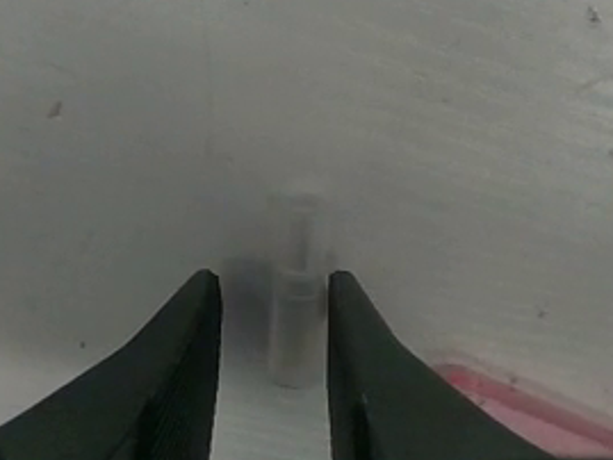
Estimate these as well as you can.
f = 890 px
Question: What is the depth value of the thin pale stub located at [292, 288] in millimetres? Reply in plain English.
Answer: Depth: 153mm.

Question: Quick one: depth of pixel [559, 429] in millimetres? Reply in plain English.
Answer: Depth: 162mm.

Question: Is pixel [251, 363] in excess of 300mm from the lens? True or false?
Answer: False

Question: Which lies at the greater depth: pixel [322, 187] or pixel [470, 422]? Reply in plain English.
Answer: Looks like pixel [322, 187].

Question: Distance from the thin pale stub located at [292, 288] to pixel [559, 429] in millimetres? Reply in plain English.
Answer: Roughly 56mm in a straight line.

Question: Distance from camera to pixel [611, 294]: does it exceed 200mm? True or false?
Answer: False

Question: Tell me the distance from the camera to pixel [445, 115]. (in millimetres) Reply in plain English.
Answer: It's about 139mm away.

Question: Range to pixel [390, 133] in millimetres? Reply in plain English.
Answer: It's roughly 140mm from the lens.

